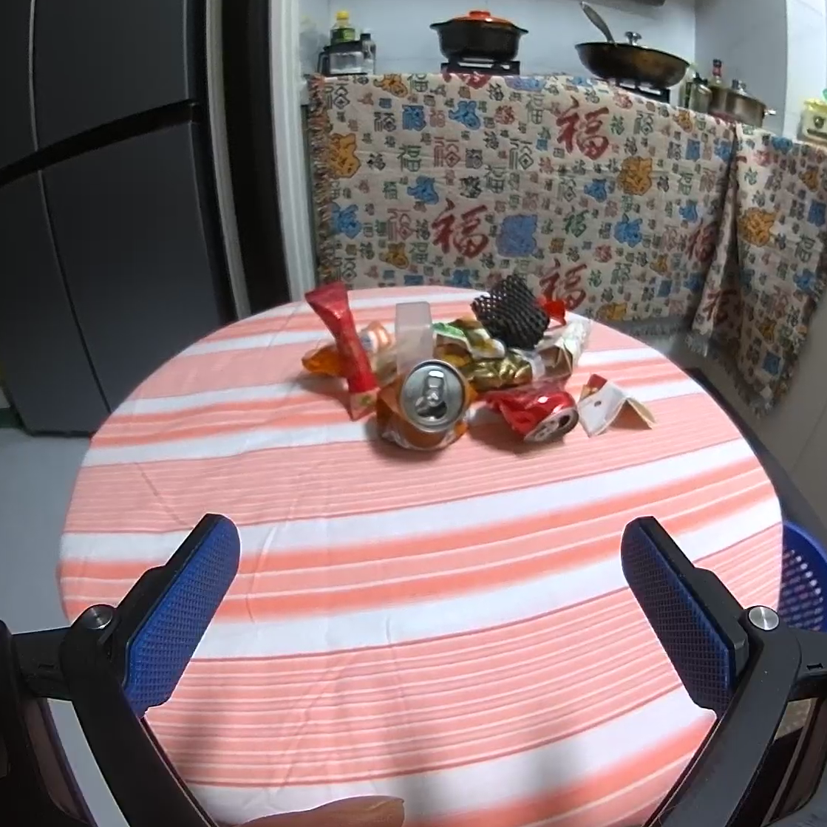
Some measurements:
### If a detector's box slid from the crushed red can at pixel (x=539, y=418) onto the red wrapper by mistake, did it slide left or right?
left

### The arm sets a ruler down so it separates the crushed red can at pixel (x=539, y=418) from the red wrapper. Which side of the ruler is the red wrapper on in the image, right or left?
left

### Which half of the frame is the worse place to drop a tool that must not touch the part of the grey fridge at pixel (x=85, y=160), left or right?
left

